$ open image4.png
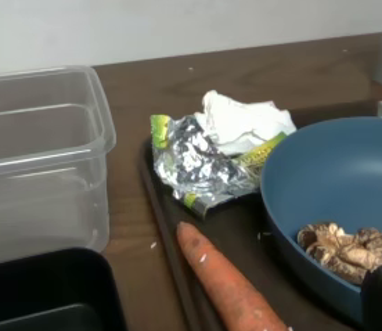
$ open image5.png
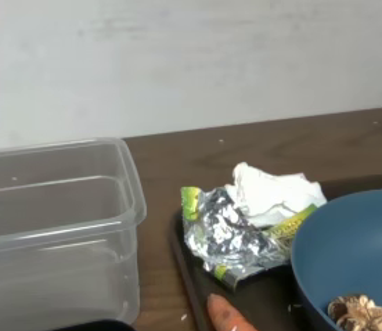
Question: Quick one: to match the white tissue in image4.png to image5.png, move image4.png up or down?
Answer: down

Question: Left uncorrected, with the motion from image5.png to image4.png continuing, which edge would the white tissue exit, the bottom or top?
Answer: top

